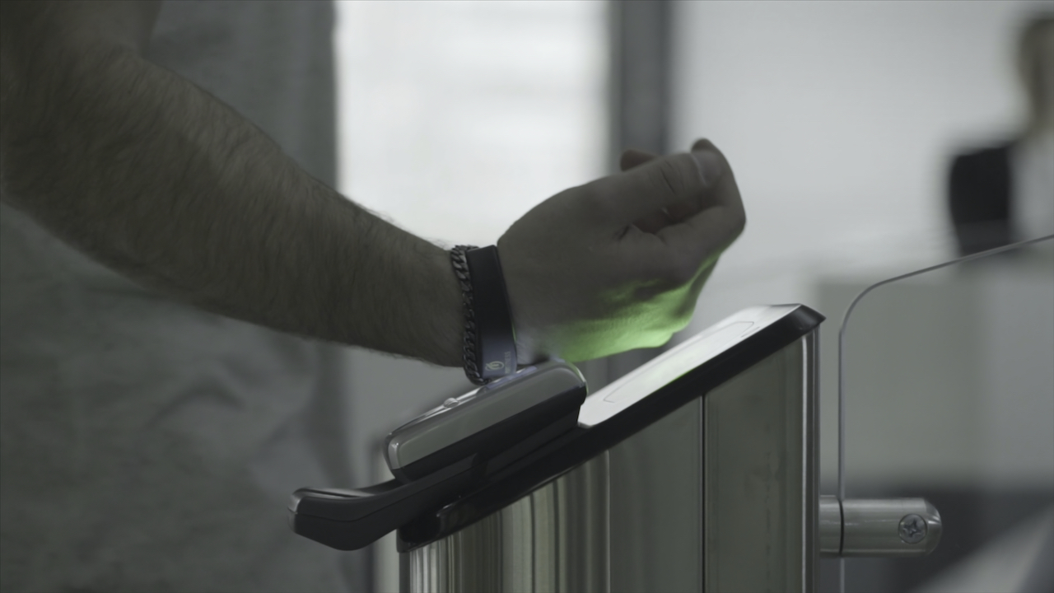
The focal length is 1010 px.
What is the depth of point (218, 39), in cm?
61.2
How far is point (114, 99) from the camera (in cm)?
45.9
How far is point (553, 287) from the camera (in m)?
0.467
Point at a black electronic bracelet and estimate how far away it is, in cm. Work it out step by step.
Location: (485, 314)
Endpoints: (475, 247), (493, 379)
Size in the image = √((493 − 475)² + (379 − 247)²) = 133 px
True size ≈ 6.3 cm
Depth = focal length × true size ÷ size in the image = 1010 × 6.3 ÷ 133 = 47.8 cm
